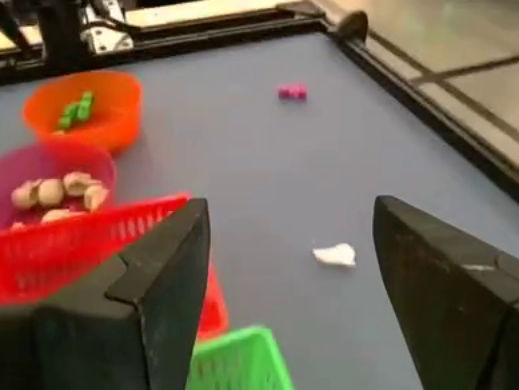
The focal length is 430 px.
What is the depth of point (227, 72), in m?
0.572
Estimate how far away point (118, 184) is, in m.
0.409
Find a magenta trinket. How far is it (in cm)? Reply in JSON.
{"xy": [291, 92], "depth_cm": 51.9}
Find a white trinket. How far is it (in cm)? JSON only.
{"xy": [334, 254], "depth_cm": 33.8}
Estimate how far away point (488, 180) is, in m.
0.404
